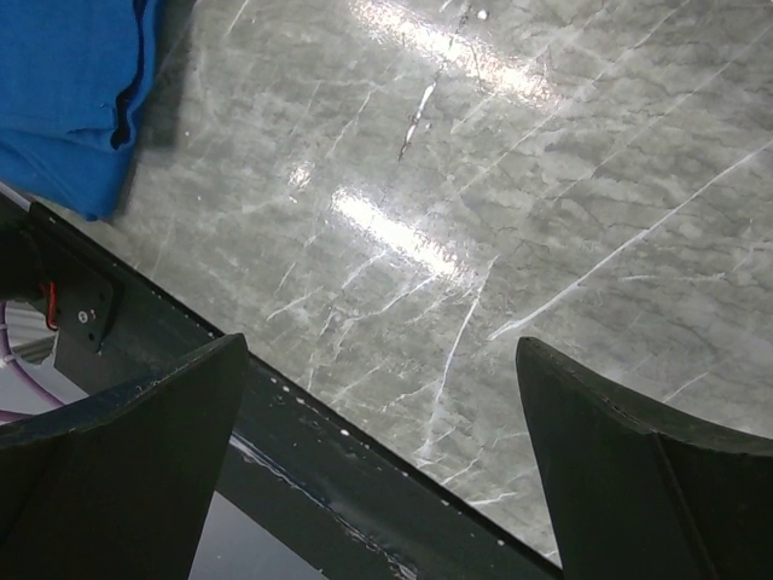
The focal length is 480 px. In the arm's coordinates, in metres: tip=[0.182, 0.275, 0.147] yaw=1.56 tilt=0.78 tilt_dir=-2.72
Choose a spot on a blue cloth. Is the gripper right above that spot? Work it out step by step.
Blue cloth: pixel (79, 57)
Going straight down, the gripper lands at: (480, 279)
Gap right in the image ≈ -0.261 m
Gap up in the image ≈ 0.139 m
Image right, in the arm's axes = (cos(yaw), sin(yaw)) = (cos(1.56), sin(1.56)) = (0.011, 1.000)
Image up, in the arm's axes = (-sin(yaw), cos(yaw)) = (-1.000, 0.011)
Move = gap right × image right + gap up × image up = -0.261 × (0.011, 1.000) + 0.139 × (-1.000, 0.011) = (-0.142, -0.259) m
Goal = tip + move = (0.182, 0.275) + (-0.142, -0.259) = (0.040, 0.016) m
Distance to move = √((-0.142)² + (-0.259)²) = 0.295 m
Lined up (within 0.02 m)? 0.295 ≥ 0.02, so no
